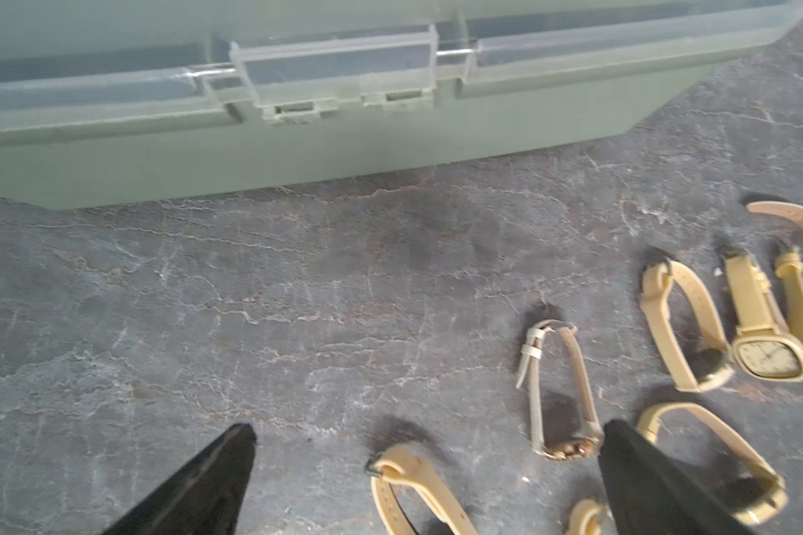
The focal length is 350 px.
To line up with the square cream dial at (769, 362), the gripper must shift right.
For the fingertips to be even with the square cream dial at (769, 362), the arm must advance 11.1 cm.
